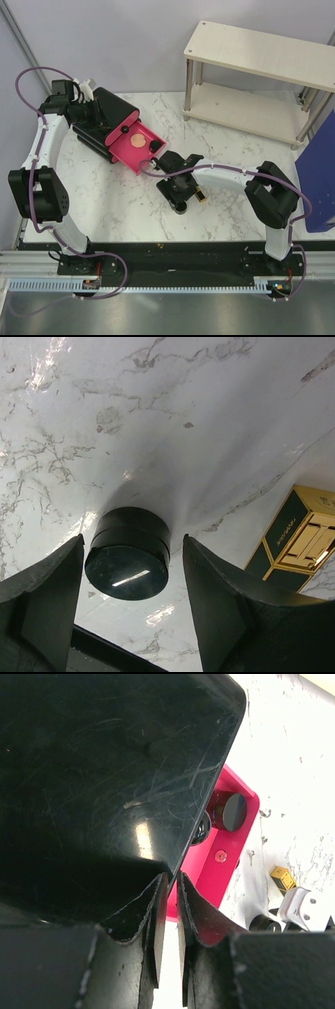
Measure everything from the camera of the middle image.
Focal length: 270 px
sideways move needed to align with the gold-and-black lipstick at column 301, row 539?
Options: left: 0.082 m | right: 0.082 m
right: 0.082 m
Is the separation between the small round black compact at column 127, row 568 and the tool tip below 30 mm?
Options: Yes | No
Yes
